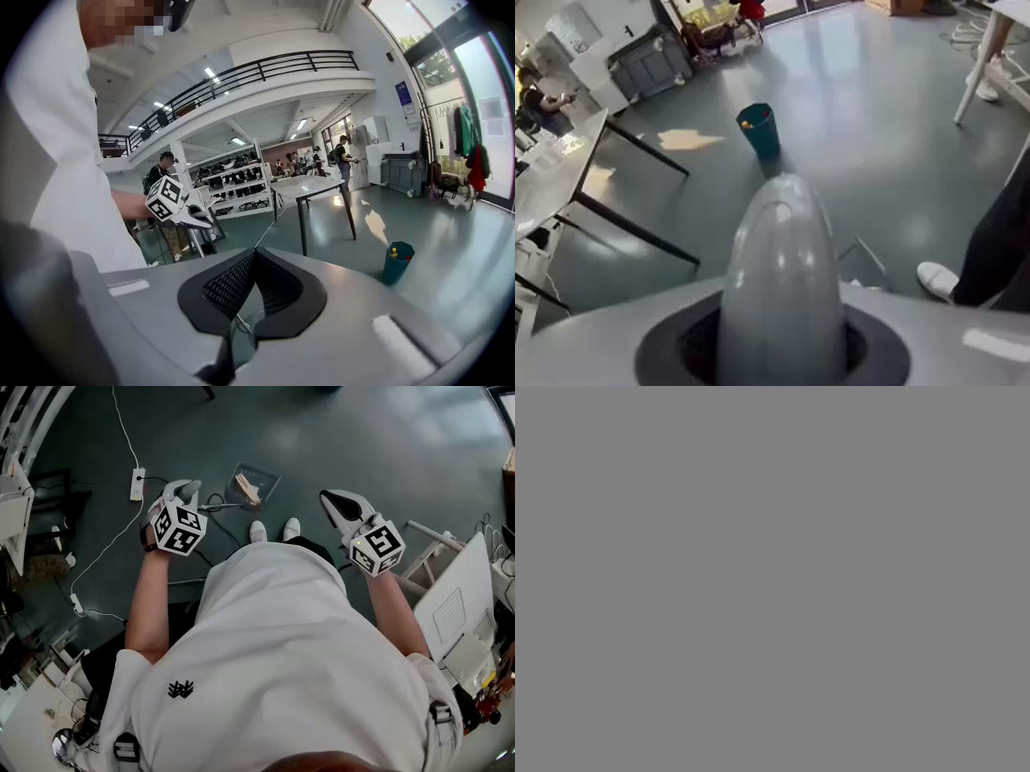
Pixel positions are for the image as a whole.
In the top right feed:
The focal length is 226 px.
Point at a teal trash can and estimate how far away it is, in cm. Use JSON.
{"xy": [757, 128], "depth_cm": 117.2}
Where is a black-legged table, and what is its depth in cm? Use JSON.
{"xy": [559, 178], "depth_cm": 69.4}
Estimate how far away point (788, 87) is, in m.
1.75
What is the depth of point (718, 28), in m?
2.66
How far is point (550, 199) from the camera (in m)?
0.62
